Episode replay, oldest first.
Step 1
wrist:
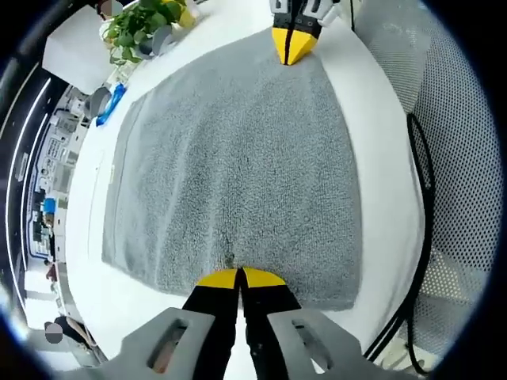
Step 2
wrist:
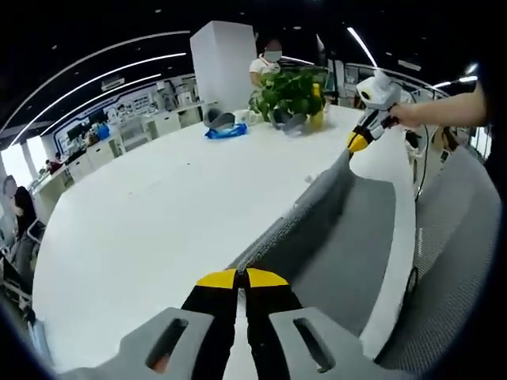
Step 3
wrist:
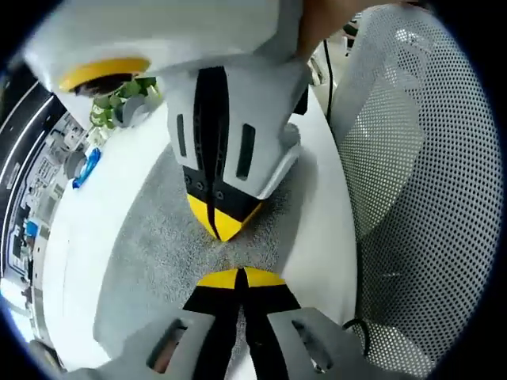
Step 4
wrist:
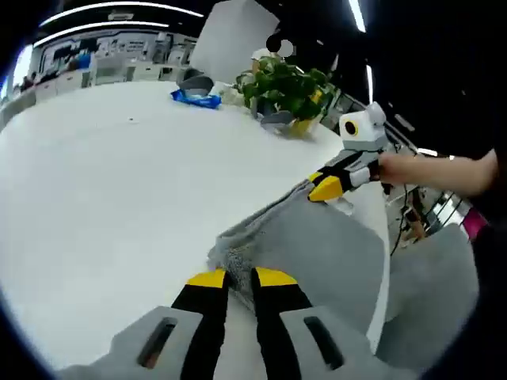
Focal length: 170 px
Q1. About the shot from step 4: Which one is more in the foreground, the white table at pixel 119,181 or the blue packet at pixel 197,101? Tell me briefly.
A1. The white table is in front.

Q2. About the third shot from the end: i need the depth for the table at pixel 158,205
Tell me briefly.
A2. Around 32.8 cm.

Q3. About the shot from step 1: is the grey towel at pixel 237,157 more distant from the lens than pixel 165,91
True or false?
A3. false

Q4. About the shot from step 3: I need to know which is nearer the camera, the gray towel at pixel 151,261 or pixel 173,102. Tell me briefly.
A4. Pixel 173,102 is closest.

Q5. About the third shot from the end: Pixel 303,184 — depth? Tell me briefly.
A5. Estimated at 33.6 cm.

